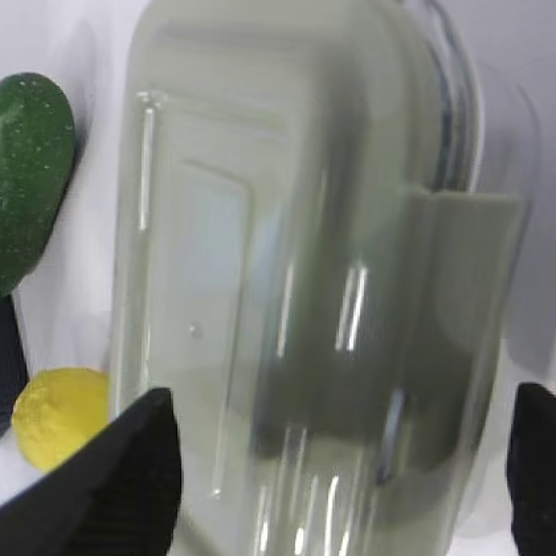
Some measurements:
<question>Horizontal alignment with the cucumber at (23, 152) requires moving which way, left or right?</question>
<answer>left</answer>
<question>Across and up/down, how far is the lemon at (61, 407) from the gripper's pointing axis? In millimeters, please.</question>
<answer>left by 117 millimeters; down by 87 millimeters</answer>
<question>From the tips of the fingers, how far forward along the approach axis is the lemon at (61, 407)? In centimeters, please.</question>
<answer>about 13.9 centimeters</answer>
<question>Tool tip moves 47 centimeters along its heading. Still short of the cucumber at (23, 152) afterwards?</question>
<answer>no</answer>
